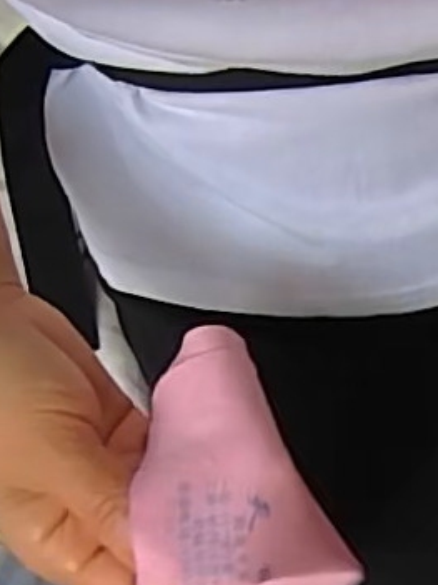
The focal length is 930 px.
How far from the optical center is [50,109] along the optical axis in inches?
16.32

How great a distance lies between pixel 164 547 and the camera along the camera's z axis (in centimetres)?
26.3

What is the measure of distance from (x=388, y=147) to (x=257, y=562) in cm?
15.5

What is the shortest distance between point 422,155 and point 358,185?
0.026 metres

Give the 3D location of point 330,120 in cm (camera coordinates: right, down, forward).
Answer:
(3.9, -6.0, 32.7)

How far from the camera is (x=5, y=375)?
0.923 ft

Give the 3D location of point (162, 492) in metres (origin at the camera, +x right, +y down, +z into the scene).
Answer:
(-0.016, 0.057, 0.270)

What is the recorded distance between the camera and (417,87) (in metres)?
0.317

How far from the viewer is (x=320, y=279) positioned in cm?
38.0

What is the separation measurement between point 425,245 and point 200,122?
0.099 meters

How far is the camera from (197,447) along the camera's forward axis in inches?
10.87

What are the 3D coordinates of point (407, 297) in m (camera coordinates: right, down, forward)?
(0.077, 0.002, 0.384)

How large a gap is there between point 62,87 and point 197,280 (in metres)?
0.102

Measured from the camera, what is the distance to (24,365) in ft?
0.928

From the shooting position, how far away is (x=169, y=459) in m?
0.276

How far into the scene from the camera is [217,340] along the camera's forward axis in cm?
30.2
